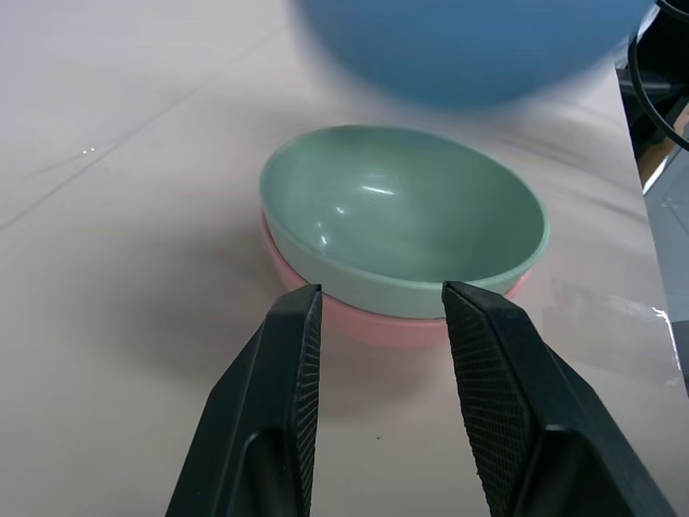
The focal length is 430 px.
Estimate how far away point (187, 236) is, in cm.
26.3
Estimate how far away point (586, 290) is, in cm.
27.1
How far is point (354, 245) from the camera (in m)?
0.248
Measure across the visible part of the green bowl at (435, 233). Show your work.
Physical size ≈ 12.9 cm
Opposite edges: (260, 182), (533, 262)
Size in pixels = √((533 − 260)² + (262 − 182)²) = 284 px
